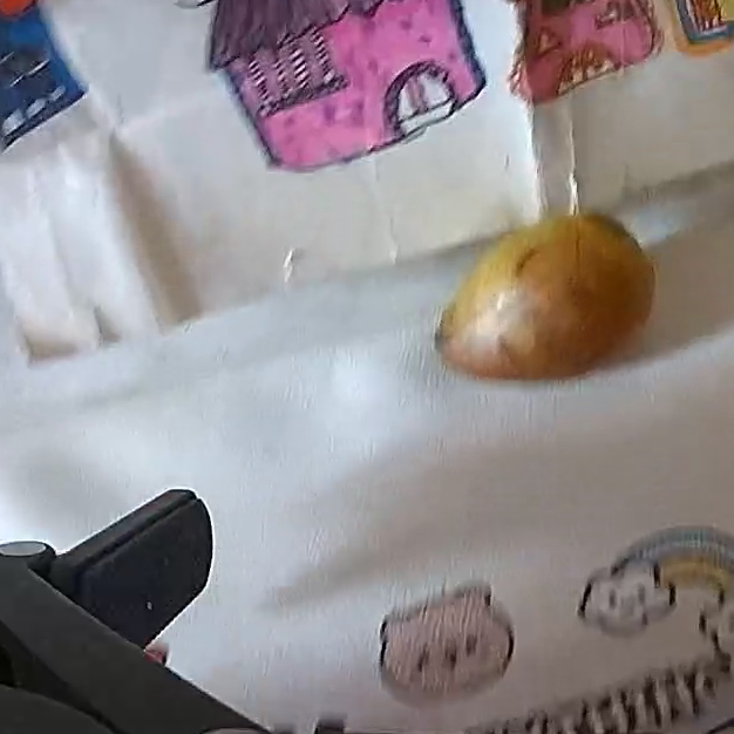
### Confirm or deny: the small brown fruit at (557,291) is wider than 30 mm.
Yes.

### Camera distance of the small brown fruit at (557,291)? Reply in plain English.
Relative to the camera, the small brown fruit at (557,291) sits at a depth of 26.1 cm.

